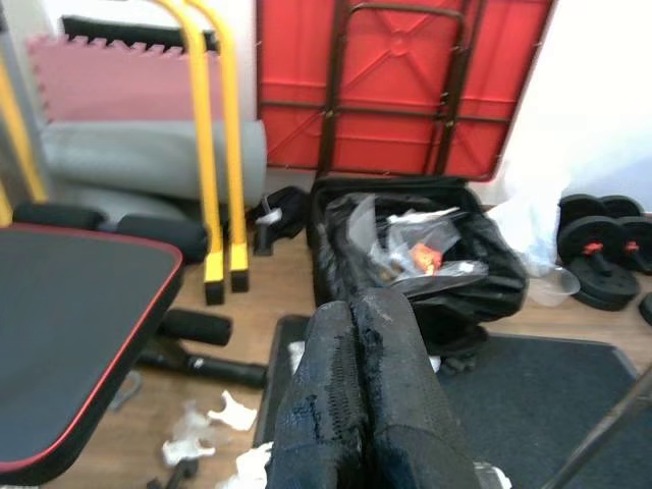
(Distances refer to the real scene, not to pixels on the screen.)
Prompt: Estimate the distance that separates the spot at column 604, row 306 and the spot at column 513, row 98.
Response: It's about 692 millimeters.

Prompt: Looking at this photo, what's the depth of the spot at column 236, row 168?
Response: Estimated at 1126 millimeters.

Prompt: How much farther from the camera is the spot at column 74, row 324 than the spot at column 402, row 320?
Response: Roughly 321 millimeters.

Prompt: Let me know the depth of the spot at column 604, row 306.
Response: 1222 millimeters or so.

